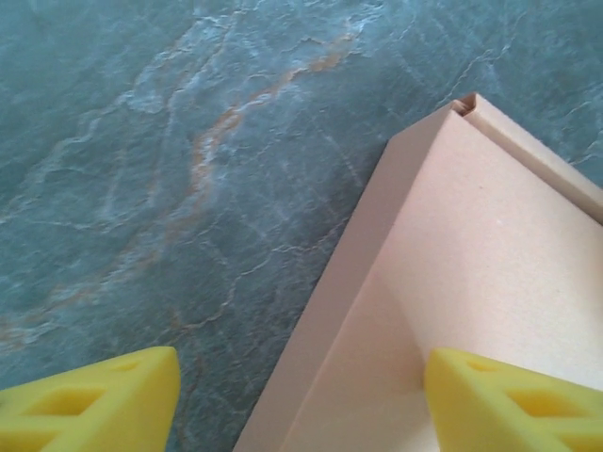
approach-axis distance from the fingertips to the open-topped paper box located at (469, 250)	1.8 centimeters.
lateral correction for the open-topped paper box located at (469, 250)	Right.
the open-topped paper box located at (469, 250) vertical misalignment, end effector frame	Up 2.4 centimeters.
